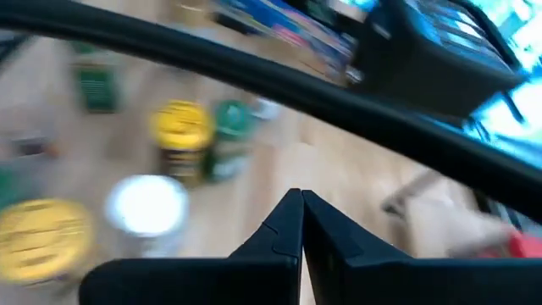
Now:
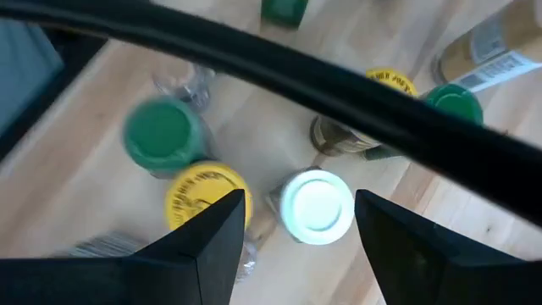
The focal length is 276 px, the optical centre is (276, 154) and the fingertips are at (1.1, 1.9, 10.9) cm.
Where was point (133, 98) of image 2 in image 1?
out of view
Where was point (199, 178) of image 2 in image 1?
[28, 212]
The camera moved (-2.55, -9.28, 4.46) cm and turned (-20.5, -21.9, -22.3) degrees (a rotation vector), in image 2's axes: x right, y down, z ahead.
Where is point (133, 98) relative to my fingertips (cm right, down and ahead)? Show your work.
Match in image 1: out of view, so can't triangulate
Depth by eye ≈ 26.4 cm
Right of the camera = (x − centre x) × depth ÷ focal length = (133 − 276) × 26.4 ÷ 276 = -13.7 cm
Down from the camera = (y − centre y) × depth ÷ focal length = (98 − 154) × 26.4 ÷ 276 = -5.4 cm
From the fingertips = (right, down, depth) − fingertips = (-13.7, -5.4, 26.4) − (1.1, 1.9, 10.9) = (-14.8, -7.3, 15.5) cm
Is that point where the fingertips would close? no
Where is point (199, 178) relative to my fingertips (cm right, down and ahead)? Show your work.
Match in image 1: (28, 212)
Lens distortion: small
With the camera's turn undone = (28, 212) rotated by (20.5, 21.9, 22.3) degrees = (183, 48)
Parallax in y = 48 − 178 = -130 px
Pixels from centre = 48 − 154 = -106 px
Depth = (focal length × move down − pixels from centre × move ahead) ÷ parallax = (276 × (-9.28) − (-106) × 4.46) ÷ (-130) = (-2561.28 − (-472.76)) ÷ (-130) = -2088.52 ÷ (-130) = 16.1 cm
Right of the camera = (x − centre x) × depth ÷ focal length = (199 − 276) × 16.1 ÷ 276 = -4.5 cm
Down from the camera = (y − centre y) × depth ÷ focal length = (178 − 154) × 16.1 ÷ 276 = 1.4 cm
From the fingertips = (right, down, depth) − fingertips = (-4.5, 1.4, 16.1) − (1.1, 1.9, 10.9) = (-5.6, -0.5, 5.2) cm
Is that point where the fingertips would close? no
